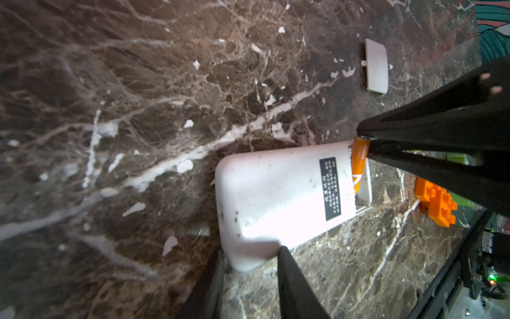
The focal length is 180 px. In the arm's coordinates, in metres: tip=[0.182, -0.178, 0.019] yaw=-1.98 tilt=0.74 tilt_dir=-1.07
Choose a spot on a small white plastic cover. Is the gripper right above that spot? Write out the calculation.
Small white plastic cover: pixel (376, 50)
Spot straight below the gripper: (247, 257)
Error right in the picture ≈ 0.151 m
Error up in the picture ≈ 0.157 m
Picture right, in the arm's axes = (cos(yaw), sin(yaw)) = (cos(-1.98), sin(-1.98)) = (-0.398, -0.917)
Picture up, in the arm's axes = (-sin(yaw), cos(yaw)) = (0.917, -0.398)
Move = error right × picture right + error up × picture up = 0.151 × (-0.398, -0.917) + 0.157 × (0.917, -0.398) = (0.084, -0.201) m
New position = tip + move = (0.182, -0.178) + (0.084, -0.201) = (0.266, -0.379) m
Distance to move = √(0.084² + (-0.201)²) = 0.218 m
Lined up (within 0.02 m)? 0.218 ≥ 0.02, so no
